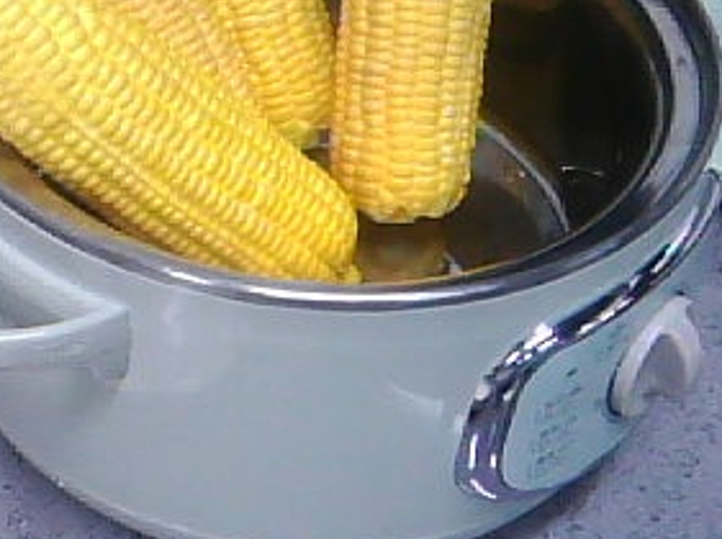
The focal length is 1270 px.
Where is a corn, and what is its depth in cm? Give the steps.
Location: (88, 93)
Edge pixels: (21, 151), (121, 12)
Apparent size = sqrt((121 - 21)^2 + (151 - 12)^2) = 171 px
True size ≈ 4.5 cm
Distance from the camera = focal length * true size / apparent size = 1270 * 4.5 / 171 = 33.4 cm
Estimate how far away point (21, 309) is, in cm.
32.8
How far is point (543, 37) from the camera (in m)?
0.443
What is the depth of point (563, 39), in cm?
43.5
